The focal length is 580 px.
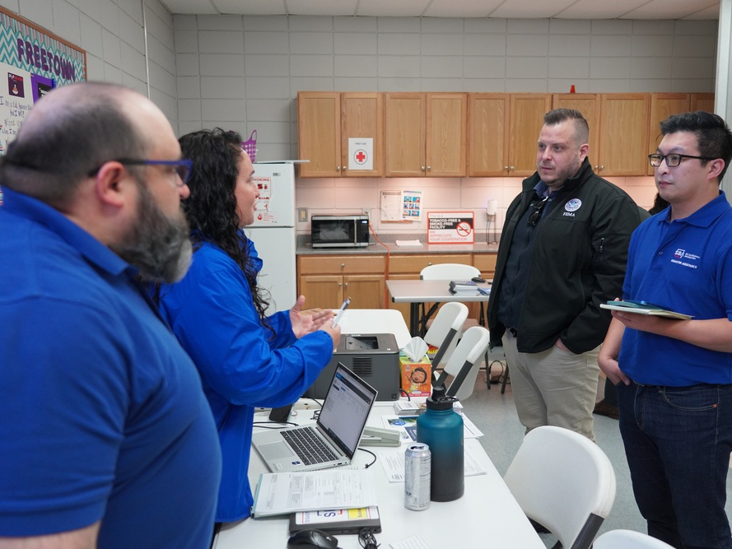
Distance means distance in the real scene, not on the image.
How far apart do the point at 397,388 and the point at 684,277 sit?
3.35 feet

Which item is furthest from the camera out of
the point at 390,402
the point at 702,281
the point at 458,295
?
the point at 458,295

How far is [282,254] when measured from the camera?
17.1ft

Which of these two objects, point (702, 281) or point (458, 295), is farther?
point (458, 295)

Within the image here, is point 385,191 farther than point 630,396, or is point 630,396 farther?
point 385,191

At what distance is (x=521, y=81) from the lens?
5.94m

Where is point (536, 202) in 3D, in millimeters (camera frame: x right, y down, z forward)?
(763, -324, 2592)

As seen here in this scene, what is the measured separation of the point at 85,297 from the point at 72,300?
0.6 inches

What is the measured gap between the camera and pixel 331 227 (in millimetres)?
5677

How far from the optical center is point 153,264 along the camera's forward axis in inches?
30.7

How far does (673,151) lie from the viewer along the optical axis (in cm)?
173

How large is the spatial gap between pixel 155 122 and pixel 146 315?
9.9 inches

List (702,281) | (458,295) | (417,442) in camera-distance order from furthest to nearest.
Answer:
(458,295) → (702,281) → (417,442)

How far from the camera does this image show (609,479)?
52.3 inches

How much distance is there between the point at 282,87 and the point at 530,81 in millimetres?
2530

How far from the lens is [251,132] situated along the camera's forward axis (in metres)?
5.91

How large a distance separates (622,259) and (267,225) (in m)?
3.46

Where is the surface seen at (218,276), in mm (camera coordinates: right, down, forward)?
(-324, 4, 1290)

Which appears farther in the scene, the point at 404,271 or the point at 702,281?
the point at 404,271

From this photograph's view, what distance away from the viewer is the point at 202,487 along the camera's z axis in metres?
0.84

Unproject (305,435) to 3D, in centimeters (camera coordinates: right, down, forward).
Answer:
(-18, 49, 180)

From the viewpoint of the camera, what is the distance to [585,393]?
2434 millimetres

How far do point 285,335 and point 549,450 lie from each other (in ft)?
2.72
